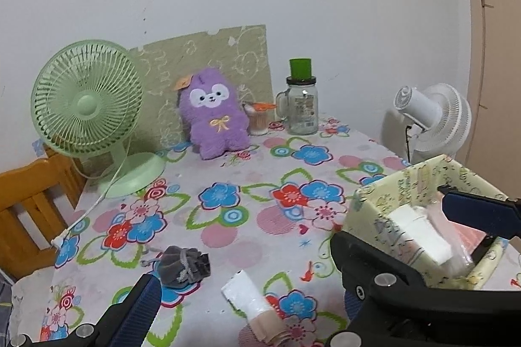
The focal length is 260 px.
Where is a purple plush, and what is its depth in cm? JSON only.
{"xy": [214, 114], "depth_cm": 53.8}
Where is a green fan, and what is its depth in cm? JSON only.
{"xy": [87, 93], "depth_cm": 33.2}
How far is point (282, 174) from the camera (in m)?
0.48
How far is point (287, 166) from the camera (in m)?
0.51
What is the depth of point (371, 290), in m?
0.07
